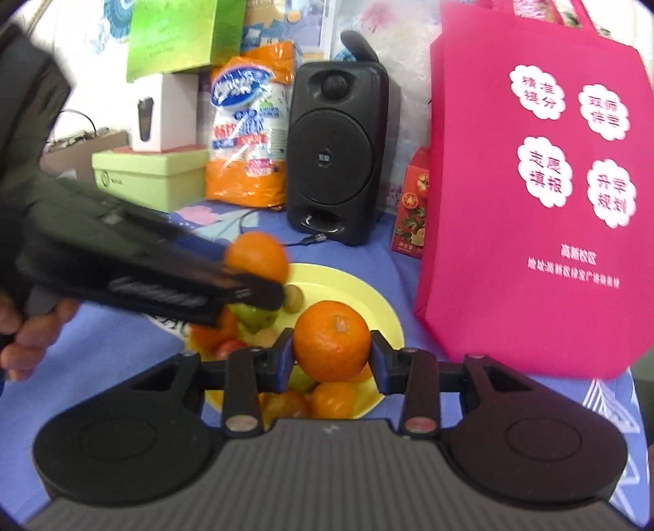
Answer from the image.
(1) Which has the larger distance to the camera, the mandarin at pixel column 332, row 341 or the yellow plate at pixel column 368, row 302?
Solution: The yellow plate is the farther one.
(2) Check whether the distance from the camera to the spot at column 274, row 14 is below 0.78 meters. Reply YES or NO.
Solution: YES
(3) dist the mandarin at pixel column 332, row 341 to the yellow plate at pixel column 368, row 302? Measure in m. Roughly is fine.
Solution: Straight line: 0.18 meters.
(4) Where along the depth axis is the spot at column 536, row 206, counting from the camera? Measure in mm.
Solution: About 227 millimeters.
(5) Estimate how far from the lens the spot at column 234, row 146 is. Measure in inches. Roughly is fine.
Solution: 17 inches or so.
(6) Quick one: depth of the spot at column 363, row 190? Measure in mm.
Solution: The camera is 354 millimeters from the spot at column 363, row 190.
